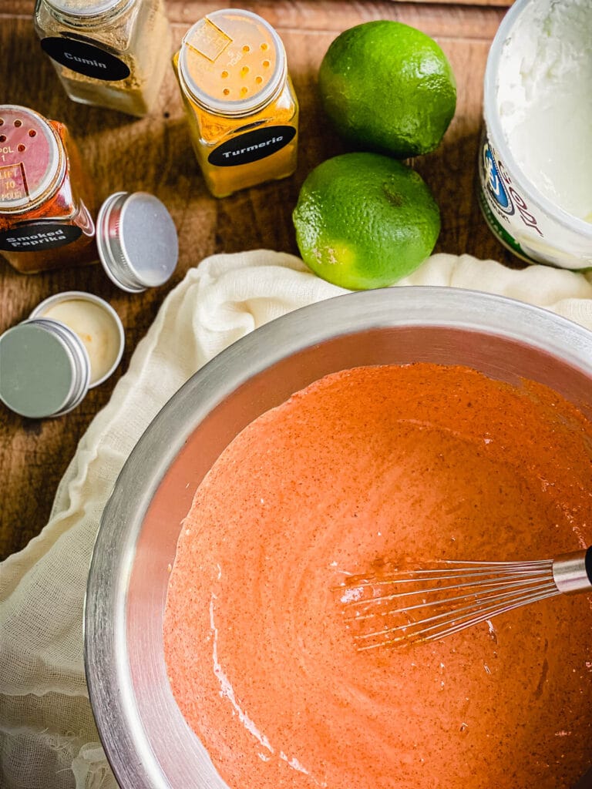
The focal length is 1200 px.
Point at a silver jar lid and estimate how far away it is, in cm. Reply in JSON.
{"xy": [136, 240], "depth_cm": 52.7}
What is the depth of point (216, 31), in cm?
49.0
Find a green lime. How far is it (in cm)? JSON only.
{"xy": [364, 221], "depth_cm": 49.3}
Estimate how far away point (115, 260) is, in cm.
52.7
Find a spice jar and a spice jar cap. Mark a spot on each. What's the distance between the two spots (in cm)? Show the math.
Spice jar: pixel (237, 100), depth: about 48.4 cm
Spice jar cap: pixel (231, 62), depth: about 48.9 cm
Offset across the image: about 1.7 cm
Depth offset = 48.9 - 48.4 = 0.5 cm
Distance = sqrt(offset across the image^2 + depth offset^2) = sqrt(1.7^2 + 0.5^2) = 1.8 cm
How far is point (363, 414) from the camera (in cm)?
52.3
